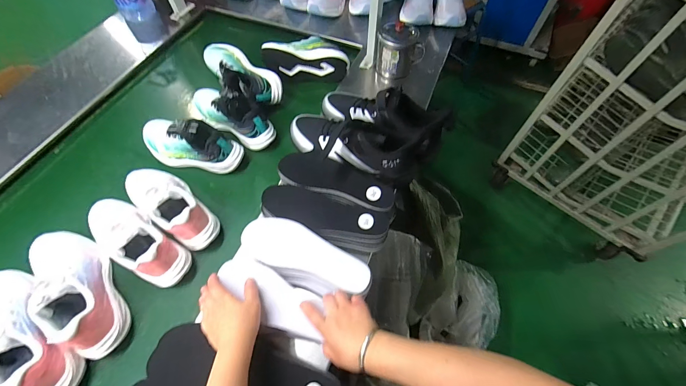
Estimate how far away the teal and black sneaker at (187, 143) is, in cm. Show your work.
Edges: (142, 137), (244, 152)
True size across the line of sight ≈ 22.8 cm
Apparent size = √((244 − 142)² + (152 − 137)²) = 103 px
Focal length ≈ 300 px
Distance = focal length × true size ÷ apparent size = 300 × 22.8 ÷ 103 = 66.4 cm
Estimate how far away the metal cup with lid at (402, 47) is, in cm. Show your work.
Edges: (397, 21), (397, 79)
True size across the line of sight ≈ 15.4 cm
Apparent size = 79 − 21 = 58 px
Distance = focal length × true size ÷ apparent size = 300 × 15.4 ÷ 58 = 79.7 cm
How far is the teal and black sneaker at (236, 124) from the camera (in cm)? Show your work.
Edges: (194, 92), (275, 139)
True size across the line of sight ≈ 21.7 cm
Apparent size = √((275 − 194)² + (139 − 92)²) = 94 px
Distance = focal length × true size ÷ apparent size = 300 × 21.7 ÷ 94 = 69.3 cm
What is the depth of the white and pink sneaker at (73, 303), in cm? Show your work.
Edges: (82, 235), (82, 356)
True size across the line of sight ≈ 20.7 cm
Apparent size = 356 − 235 = 121 px
Distance = focal length × true size ÷ apparent size = 300 × 20.7 ÷ 121 = 51.3 cm
